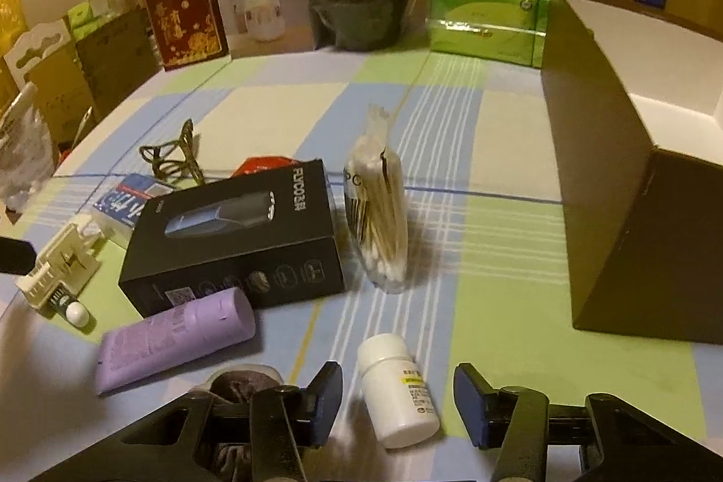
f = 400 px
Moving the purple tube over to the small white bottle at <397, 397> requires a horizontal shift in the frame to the right.
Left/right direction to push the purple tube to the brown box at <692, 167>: right.
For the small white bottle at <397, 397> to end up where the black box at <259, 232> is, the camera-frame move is 7.2 cm left, 7.3 cm up and 4.2 cm forward.
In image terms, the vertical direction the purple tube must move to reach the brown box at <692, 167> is up.
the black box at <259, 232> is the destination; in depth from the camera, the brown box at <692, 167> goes farther
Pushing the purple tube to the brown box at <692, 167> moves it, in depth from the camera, closer
